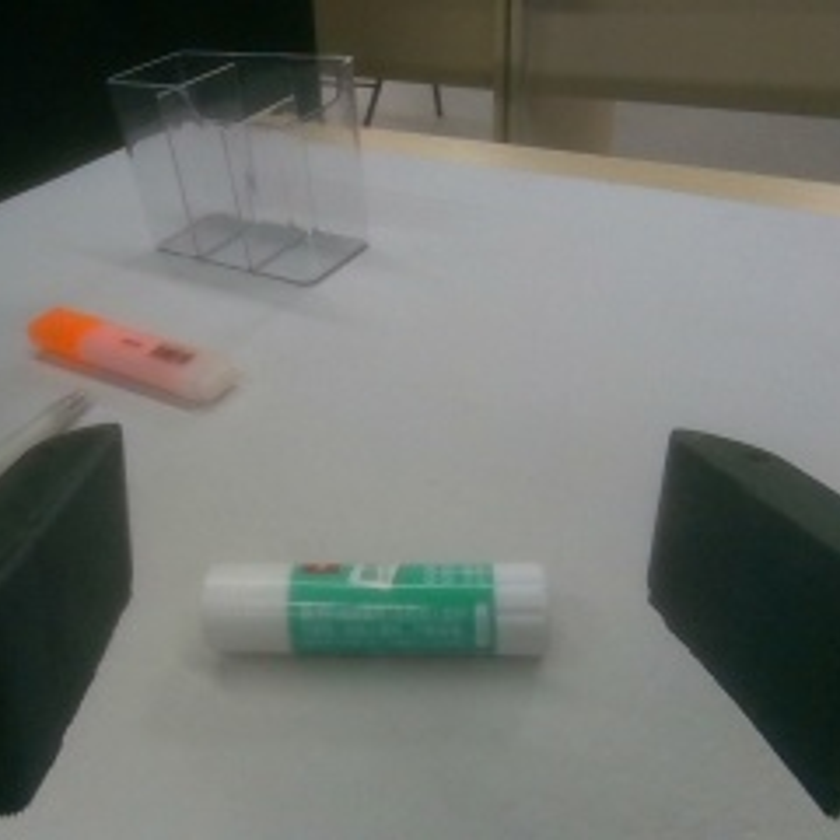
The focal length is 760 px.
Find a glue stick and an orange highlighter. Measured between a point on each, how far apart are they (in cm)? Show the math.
Glue stick: pixel (320, 607), depth ≈ 21.0 cm
Orange highlighter: pixel (183, 372), depth ≈ 33.3 cm
Offset in the image plane ≈ 9.4 cm
Depth offset = 33.3 − 21.0 = 12.3 cm
Distance = √(offset in the image plane² + depth offset²) = √(9.4² + 12.3²) = 15.5 cm
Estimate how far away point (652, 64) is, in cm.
155.9
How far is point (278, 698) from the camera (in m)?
0.215
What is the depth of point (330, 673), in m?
0.219
